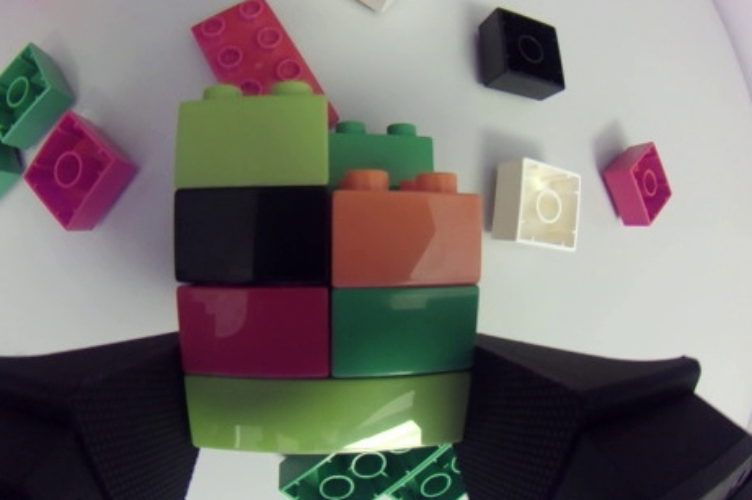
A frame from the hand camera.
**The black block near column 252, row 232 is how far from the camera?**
76 mm

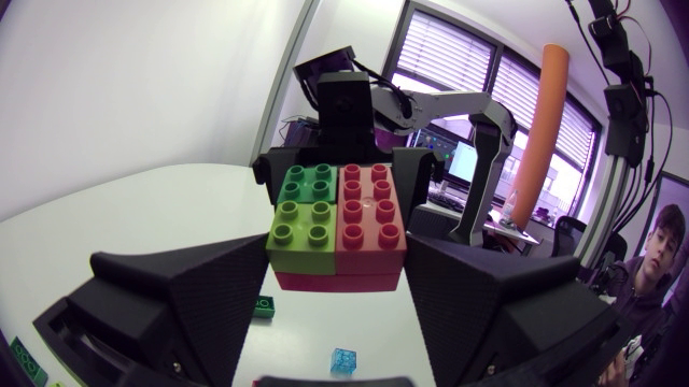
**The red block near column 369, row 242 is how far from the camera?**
107 mm

